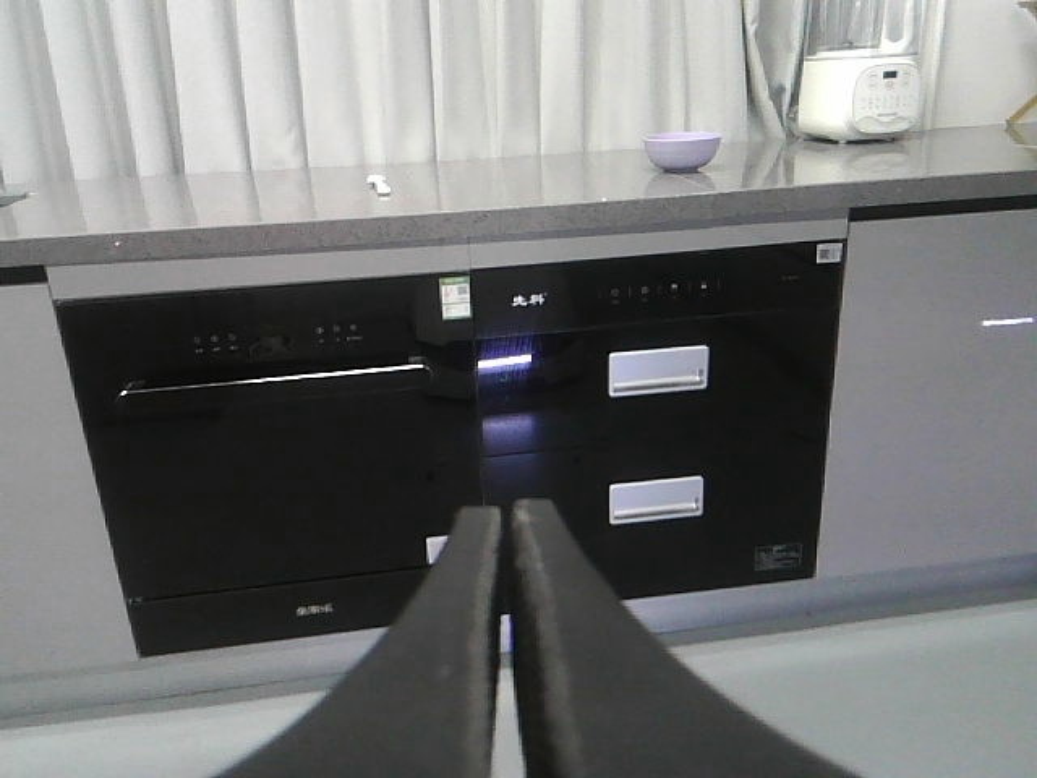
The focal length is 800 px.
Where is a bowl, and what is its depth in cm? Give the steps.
Pixel: (678, 153)
Edges: (647, 151), (715, 151)
Apparent size = 715 − 647 = 68 px
True size ≈ 11.2 cm
Depth = focal length × true size / apparent size = 800 × 11.2 / 68 = 131.8 cm
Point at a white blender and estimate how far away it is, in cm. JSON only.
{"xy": [859, 76], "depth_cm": 157.1}
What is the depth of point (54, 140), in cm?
168.9
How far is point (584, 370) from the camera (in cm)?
126.8
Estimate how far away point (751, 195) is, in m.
1.190
